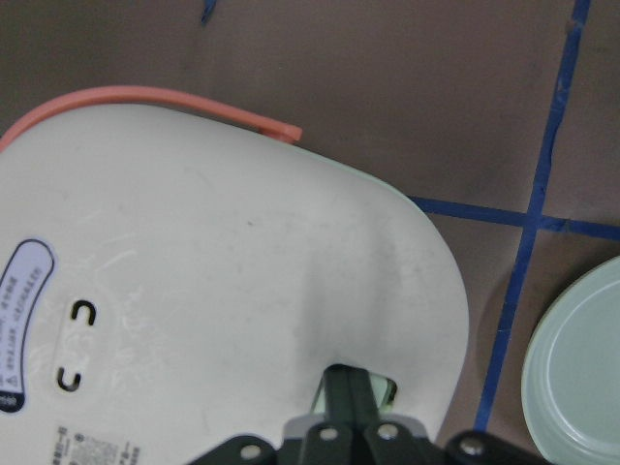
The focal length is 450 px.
Q: How far away does the point at (500, 32) sit from the point where this was shot?
A: 0.301 meters
Q: camera to the lid at (224, 290) distance pls
A: 0.144 meters
